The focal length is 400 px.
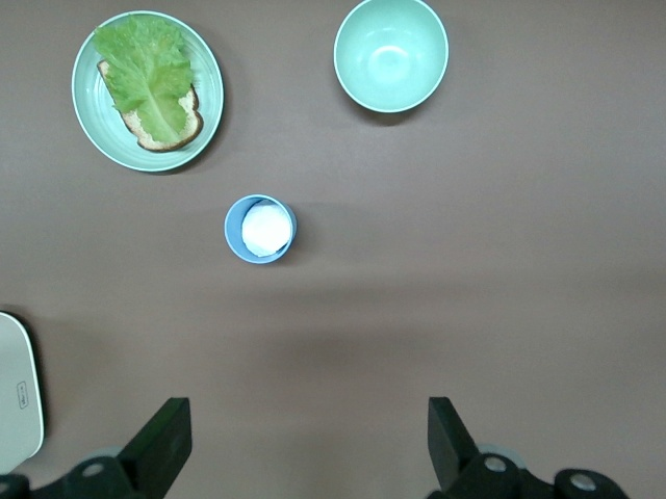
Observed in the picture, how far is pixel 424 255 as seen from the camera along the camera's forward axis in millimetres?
562

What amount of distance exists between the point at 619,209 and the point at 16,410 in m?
0.88

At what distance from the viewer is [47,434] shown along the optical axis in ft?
2.05

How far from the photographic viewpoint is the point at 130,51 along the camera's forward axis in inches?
19.98

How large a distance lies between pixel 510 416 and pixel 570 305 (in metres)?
0.18

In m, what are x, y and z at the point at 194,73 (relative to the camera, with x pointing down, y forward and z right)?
(-0.240, 0.532, -0.189)

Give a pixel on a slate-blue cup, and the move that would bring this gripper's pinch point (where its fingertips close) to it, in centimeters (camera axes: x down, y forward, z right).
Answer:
[260,230], offset (-9.5, 38.9, -9.3)

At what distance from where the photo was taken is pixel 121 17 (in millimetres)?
511

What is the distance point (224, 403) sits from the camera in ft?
1.98

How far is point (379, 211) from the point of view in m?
0.56

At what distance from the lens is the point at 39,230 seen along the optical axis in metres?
0.58

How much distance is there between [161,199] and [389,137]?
0.33 meters

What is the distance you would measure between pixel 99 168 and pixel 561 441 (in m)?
0.78

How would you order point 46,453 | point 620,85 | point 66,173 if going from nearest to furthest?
1. point 620,85
2. point 66,173
3. point 46,453

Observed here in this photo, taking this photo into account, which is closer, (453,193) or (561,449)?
(453,193)

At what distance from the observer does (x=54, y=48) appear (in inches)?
21.31

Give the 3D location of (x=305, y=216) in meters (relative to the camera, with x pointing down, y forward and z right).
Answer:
(-0.052, 0.561, -0.043)
